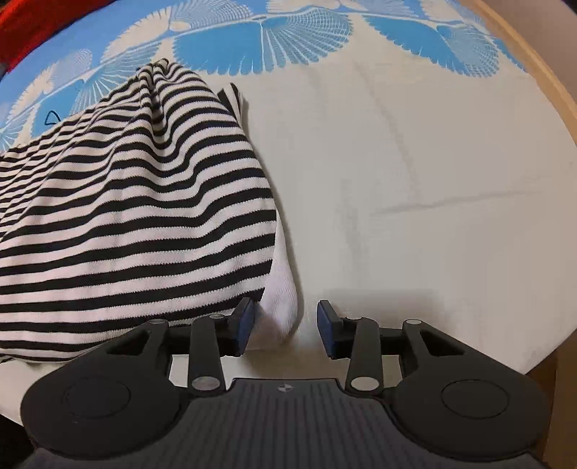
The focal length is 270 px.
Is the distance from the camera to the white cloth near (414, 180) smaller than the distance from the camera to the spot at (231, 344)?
Nope
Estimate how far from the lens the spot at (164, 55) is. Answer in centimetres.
The depth is 28.6 cm.
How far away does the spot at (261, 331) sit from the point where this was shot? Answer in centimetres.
Approximately 17.3 cm.
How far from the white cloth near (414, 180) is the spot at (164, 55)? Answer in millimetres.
My estimate is 365 mm.
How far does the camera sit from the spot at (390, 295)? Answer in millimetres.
193 mm or so.
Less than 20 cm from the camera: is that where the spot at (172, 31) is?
Nope
